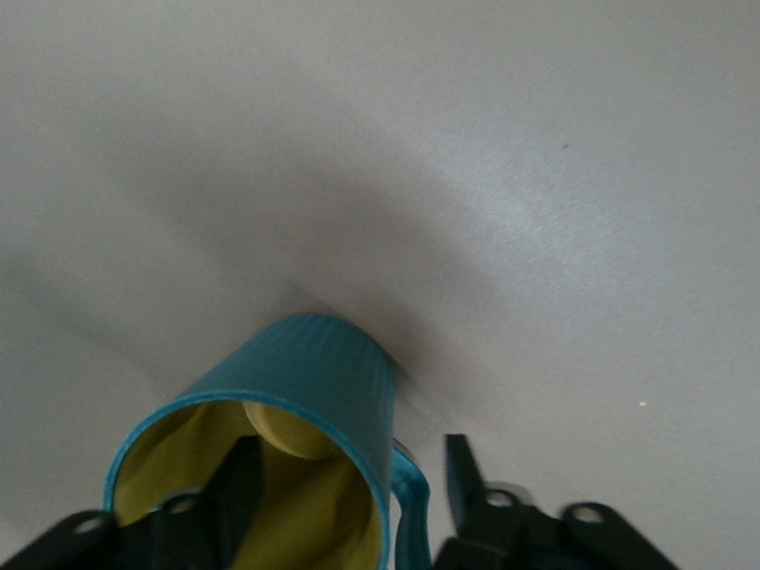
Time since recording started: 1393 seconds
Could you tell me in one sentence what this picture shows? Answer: A blue cup with a yellow inside lies on a plain grayish-white surface, with one black gripper finger reaching into its opening and the other beside its handle.
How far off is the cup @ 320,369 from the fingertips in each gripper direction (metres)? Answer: 0.010 metres left, 0.033 metres up, 0.008 metres back
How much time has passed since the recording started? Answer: 1393 seconds
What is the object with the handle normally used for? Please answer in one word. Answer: Drinking
